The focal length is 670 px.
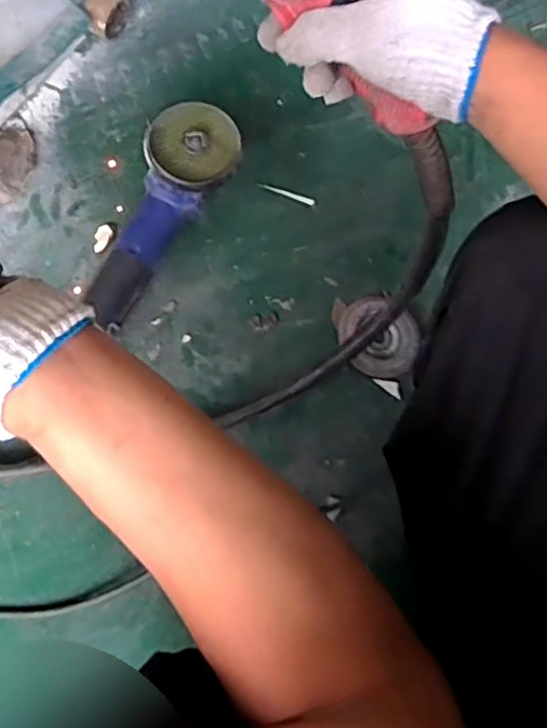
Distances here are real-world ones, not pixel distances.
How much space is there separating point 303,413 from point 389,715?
1.462 feet

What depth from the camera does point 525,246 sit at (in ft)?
1.365

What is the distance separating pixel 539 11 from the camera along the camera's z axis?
3.141 ft

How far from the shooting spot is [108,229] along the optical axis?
2.572ft

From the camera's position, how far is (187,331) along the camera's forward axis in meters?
0.785

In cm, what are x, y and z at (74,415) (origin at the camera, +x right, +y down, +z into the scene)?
(-9.8, 2.4, 32.6)

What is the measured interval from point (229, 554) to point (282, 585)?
0.030m

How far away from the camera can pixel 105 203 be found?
31.23 inches

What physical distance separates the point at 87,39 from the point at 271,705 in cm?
79.8

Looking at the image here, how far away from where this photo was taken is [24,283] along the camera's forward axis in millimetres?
358

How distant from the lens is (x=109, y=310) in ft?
2.387

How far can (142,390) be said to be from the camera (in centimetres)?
34.5

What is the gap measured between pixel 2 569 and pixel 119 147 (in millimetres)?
503

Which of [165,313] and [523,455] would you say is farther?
[165,313]

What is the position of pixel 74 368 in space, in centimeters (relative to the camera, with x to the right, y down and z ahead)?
(-10.0, 0.2, 32.9)

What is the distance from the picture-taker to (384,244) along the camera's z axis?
32.89 inches

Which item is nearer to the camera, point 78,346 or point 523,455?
point 78,346

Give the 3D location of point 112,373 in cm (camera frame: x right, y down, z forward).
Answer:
(-8.3, 0.4, 34.0)

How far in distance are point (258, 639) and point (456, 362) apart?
0.208m

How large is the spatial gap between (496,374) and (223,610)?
21.4 centimetres

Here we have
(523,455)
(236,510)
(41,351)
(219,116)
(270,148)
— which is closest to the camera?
(41,351)

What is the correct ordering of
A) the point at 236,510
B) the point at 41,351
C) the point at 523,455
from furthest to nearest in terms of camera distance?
the point at 523,455
the point at 236,510
the point at 41,351

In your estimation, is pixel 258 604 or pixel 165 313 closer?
pixel 258 604
